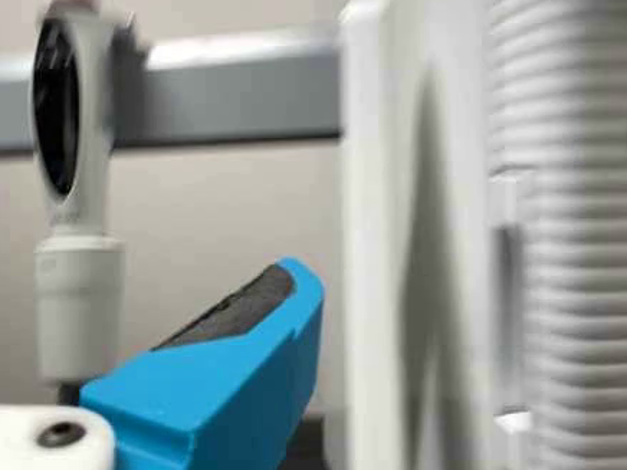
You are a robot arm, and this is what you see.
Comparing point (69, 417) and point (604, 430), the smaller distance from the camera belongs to point (69, 417).
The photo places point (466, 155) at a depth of 25.3 cm.
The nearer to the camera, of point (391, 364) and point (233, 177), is point (391, 364).
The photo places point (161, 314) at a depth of 101.5 cm.
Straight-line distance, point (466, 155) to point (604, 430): 10.7 cm.
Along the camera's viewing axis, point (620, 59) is 19.3 cm out.
